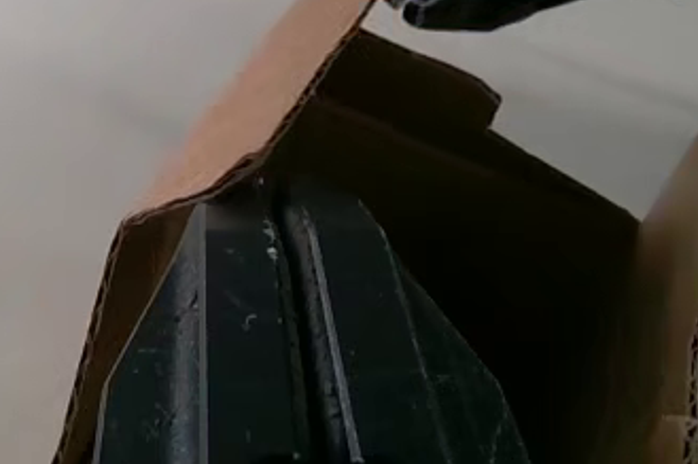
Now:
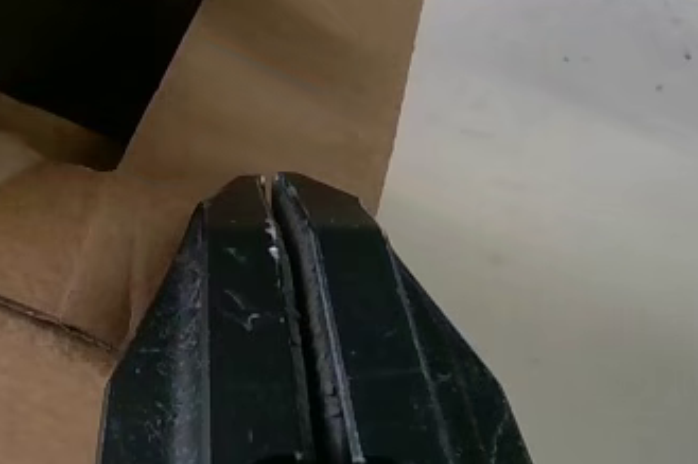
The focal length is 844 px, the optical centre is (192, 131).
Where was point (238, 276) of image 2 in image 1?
on the gripper
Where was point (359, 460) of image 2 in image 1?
on the gripper
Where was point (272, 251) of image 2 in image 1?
on the gripper
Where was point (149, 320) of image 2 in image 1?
on the gripper
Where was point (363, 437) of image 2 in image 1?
on the gripper
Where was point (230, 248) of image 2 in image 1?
on the gripper
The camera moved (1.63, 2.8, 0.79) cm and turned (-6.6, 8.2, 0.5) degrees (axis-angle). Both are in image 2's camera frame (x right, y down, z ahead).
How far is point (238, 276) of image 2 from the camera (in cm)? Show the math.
Same point in image 1: it moves with the camera, so can't triangulate
Depth ≈ 6.9 cm
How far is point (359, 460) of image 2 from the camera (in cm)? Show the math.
Same point in image 1: it moves with the camera, so can't triangulate
Depth ≈ 5.8 cm
